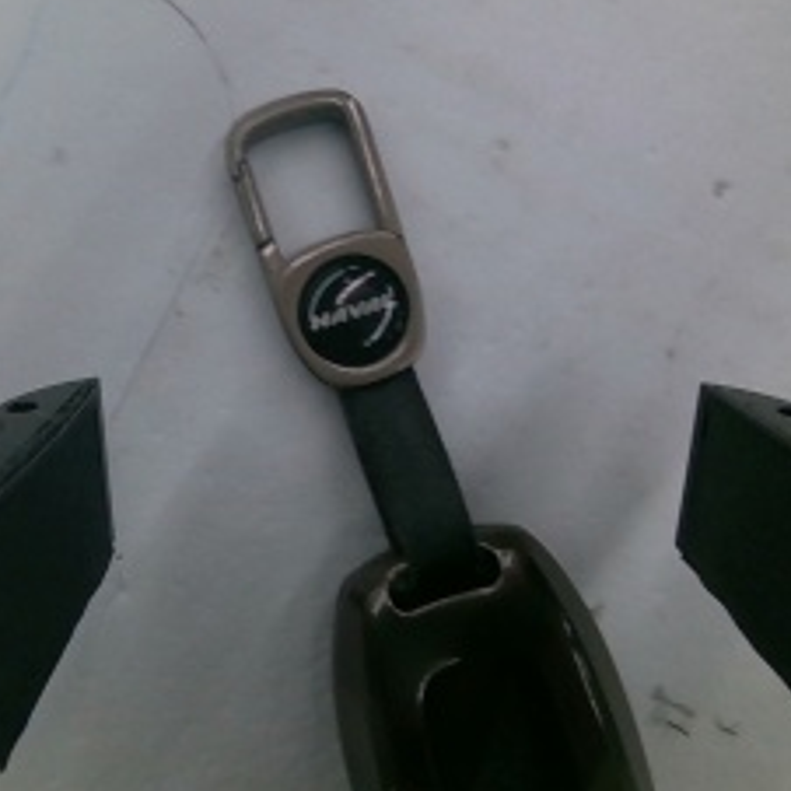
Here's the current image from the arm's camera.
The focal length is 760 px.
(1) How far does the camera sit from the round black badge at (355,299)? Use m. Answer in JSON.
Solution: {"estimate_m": 0.106}
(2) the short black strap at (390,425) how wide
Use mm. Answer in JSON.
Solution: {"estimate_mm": 11}
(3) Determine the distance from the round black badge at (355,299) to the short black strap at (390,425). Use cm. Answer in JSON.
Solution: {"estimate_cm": 1.8}
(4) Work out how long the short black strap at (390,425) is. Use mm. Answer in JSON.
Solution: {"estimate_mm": 29}
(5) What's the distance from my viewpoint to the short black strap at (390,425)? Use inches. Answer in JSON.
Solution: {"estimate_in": 4.2}
